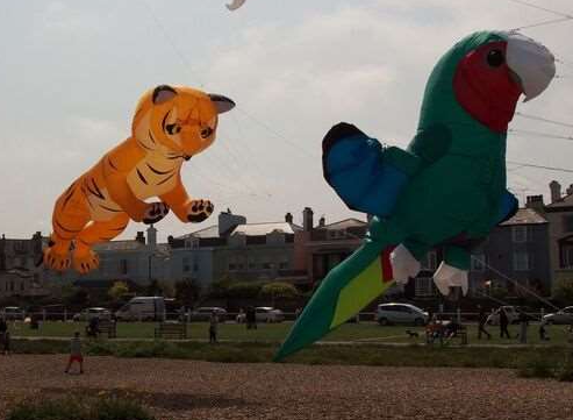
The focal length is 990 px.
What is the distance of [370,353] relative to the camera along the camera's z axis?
98.2ft

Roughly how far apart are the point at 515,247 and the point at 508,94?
67224 mm

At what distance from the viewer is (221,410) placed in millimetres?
16907

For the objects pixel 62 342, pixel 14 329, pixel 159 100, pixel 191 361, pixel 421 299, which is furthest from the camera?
pixel 421 299

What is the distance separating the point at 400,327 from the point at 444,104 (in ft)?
129

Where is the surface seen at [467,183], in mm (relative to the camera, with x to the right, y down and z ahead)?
(1824, -273, 10078)

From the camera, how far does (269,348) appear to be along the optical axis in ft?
107

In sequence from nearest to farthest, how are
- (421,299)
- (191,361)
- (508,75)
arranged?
(508,75), (191,361), (421,299)

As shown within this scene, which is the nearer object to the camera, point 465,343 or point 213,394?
point 213,394

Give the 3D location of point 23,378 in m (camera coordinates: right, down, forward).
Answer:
(-6.36, 4.09, 23.78)

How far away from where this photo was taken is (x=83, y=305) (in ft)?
248

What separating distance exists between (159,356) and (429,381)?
11132mm

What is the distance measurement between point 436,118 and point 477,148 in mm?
507

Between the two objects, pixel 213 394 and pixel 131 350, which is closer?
pixel 213 394

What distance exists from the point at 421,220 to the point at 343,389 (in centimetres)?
1100

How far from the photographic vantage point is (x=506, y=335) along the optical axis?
129 feet

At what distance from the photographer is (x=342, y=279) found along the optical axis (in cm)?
1043

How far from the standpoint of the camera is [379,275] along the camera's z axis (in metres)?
10.4

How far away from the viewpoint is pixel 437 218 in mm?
10172

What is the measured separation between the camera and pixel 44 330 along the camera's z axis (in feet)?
163

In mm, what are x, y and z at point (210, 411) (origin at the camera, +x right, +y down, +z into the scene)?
(-1277, 3379, 16739)

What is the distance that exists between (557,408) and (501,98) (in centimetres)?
876

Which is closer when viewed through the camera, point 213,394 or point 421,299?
point 213,394
